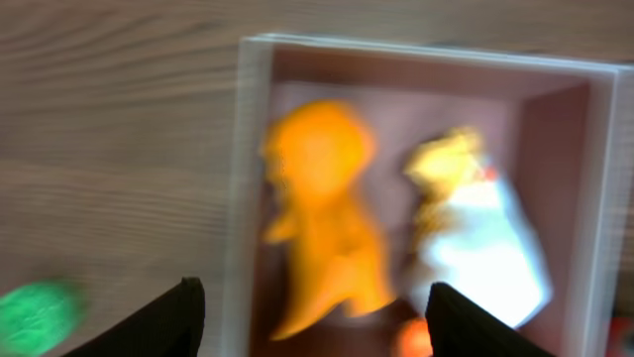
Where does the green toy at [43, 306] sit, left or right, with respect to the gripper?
Pretty sure it's left.
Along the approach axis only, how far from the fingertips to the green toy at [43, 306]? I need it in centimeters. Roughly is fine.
10 cm more.
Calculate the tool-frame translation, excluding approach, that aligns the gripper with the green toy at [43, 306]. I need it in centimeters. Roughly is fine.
Move 20 cm left and 11 cm down.
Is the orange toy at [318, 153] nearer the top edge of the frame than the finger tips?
Yes.
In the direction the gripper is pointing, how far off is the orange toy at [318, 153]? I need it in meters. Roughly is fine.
0.11 m from the fingertips.
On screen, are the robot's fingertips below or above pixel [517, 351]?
In the image, the robot's fingertips are above pixel [517, 351].
